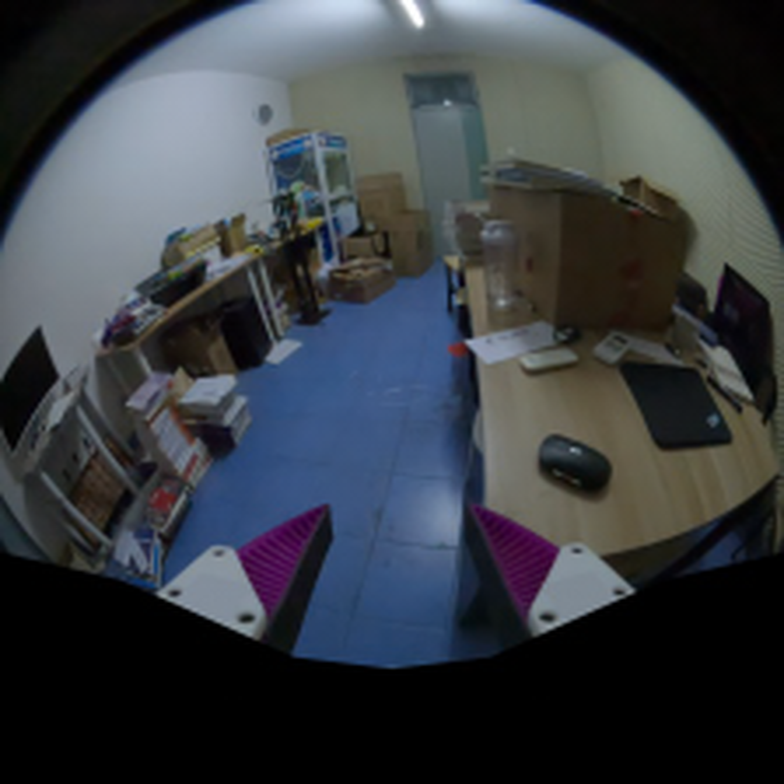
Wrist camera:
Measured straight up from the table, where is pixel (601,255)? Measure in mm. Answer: ~178 mm
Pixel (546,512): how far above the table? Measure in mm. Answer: ~0 mm
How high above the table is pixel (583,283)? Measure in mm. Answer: ~110 mm
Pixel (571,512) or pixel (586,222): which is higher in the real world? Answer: Pixel (586,222)
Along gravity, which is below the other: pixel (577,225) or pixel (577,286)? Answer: Pixel (577,286)
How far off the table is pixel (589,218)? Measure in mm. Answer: ~254 mm
